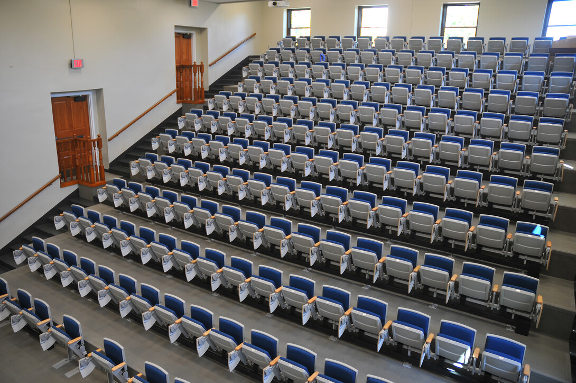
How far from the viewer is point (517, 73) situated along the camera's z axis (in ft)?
25.0

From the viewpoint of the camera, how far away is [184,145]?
24.9 feet

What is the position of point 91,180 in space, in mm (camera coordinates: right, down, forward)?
(-3298, -182, 7355)

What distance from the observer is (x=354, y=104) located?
24.7 ft

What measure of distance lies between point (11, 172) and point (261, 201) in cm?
389

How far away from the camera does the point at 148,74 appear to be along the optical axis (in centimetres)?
877

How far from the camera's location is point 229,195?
6543mm

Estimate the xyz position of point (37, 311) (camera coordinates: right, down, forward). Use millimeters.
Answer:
(-2635, 1258, 4602)

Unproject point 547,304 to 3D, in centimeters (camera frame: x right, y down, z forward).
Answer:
(242, 106, 409)

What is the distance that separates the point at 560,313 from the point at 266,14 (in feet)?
34.4

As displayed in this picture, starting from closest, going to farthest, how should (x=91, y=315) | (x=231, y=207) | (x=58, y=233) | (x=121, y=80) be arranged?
(x=91, y=315), (x=231, y=207), (x=58, y=233), (x=121, y=80)

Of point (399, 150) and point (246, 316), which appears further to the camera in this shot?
point (399, 150)

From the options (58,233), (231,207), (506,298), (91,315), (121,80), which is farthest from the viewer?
(121,80)

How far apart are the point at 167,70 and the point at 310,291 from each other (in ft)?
21.7

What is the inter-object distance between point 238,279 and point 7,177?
14.3 ft

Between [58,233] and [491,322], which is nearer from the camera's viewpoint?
[491,322]

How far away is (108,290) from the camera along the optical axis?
4.71 metres

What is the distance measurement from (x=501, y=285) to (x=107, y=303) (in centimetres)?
417

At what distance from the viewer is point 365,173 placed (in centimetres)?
602

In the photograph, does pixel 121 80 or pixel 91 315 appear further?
pixel 121 80

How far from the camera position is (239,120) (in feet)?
25.0

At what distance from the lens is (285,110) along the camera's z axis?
7.94 metres

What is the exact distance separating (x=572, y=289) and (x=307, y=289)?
8.73 feet
